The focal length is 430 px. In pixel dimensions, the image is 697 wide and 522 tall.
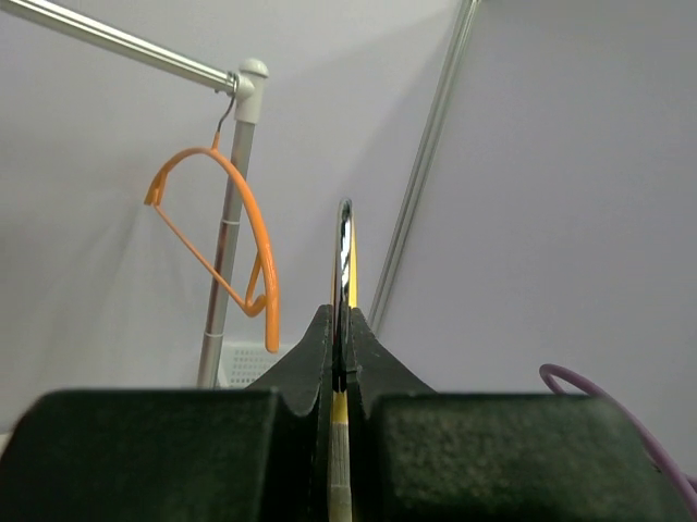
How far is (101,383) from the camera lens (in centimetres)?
67.9

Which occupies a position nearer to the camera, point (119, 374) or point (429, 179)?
point (119, 374)

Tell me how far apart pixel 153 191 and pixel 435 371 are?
28.76 inches

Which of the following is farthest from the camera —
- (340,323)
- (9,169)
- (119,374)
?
(119,374)

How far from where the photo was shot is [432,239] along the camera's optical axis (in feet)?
3.37

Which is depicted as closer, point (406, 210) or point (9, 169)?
point (9, 169)

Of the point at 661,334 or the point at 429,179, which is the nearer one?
the point at 661,334

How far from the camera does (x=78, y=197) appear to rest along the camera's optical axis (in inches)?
22.30

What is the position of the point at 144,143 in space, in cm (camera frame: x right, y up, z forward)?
(-29.3, 17.4, 59.9)

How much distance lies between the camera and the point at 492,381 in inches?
36.06

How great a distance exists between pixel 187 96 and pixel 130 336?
389 mm

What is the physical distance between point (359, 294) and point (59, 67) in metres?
0.74

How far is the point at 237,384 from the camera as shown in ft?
2.78

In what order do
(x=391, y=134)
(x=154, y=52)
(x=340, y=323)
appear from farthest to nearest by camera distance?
(x=391, y=134), (x=154, y=52), (x=340, y=323)

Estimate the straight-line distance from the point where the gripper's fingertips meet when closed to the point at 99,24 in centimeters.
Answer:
34.4

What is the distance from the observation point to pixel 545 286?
84.4cm

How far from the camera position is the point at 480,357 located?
36.89 inches

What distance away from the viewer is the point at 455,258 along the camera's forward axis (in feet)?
3.23

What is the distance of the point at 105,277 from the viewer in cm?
62.6

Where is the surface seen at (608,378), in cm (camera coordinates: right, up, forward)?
(47.1, -20.8, 76.6)

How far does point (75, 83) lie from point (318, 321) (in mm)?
570

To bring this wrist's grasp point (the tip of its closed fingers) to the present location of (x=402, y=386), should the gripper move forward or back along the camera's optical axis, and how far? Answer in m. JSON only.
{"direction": "back", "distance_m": 0.069}

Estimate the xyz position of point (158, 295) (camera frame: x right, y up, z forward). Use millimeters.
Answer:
(-315, -50, 695)

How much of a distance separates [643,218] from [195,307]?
0.80m

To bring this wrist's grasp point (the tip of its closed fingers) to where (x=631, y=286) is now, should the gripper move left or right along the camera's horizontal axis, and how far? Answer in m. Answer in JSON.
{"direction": "right", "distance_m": 0.497}

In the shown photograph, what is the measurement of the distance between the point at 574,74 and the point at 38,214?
0.93 meters

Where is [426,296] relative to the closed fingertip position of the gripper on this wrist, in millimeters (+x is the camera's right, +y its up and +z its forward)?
(188, -57, 887)
